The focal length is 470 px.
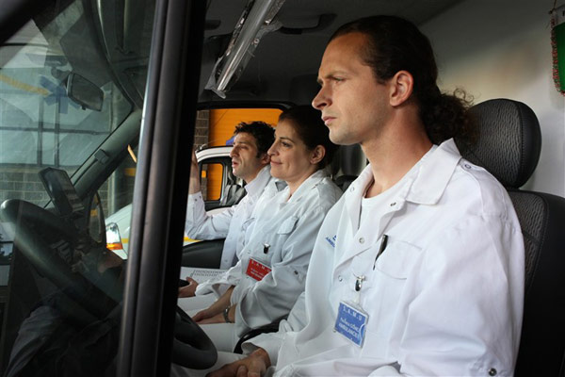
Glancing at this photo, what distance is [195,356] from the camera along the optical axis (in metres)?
1.07

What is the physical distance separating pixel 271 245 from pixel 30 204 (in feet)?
5.14

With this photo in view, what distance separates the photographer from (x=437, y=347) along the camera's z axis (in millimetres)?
958

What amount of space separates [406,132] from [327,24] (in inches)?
47.0

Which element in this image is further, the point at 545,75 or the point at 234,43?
the point at 234,43

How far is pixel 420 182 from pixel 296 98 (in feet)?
7.13

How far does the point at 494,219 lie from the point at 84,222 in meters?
0.83

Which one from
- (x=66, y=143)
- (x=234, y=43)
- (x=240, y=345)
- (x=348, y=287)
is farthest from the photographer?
(x=234, y=43)

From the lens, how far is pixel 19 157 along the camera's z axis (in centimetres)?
76

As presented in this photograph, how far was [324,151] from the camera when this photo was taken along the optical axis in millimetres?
2494

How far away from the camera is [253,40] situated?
2.09 m

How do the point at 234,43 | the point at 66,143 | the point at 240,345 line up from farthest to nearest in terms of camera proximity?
the point at 234,43 → the point at 240,345 → the point at 66,143

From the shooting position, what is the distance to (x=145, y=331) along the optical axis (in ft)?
2.05

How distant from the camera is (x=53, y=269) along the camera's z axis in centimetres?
78

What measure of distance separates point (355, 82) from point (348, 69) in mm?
50

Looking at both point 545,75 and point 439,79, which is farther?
point 439,79

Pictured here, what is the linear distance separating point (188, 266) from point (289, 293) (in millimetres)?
1441

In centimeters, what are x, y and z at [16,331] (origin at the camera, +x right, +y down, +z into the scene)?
(-43, 23, 77)

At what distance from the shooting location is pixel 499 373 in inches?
36.8

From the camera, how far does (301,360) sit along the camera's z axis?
48.1 inches

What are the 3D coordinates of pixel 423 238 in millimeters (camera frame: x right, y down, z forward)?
(323, 116, 1089)

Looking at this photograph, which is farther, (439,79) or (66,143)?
(439,79)

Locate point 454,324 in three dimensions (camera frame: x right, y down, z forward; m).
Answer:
(0.34, 0.27, 0.94)
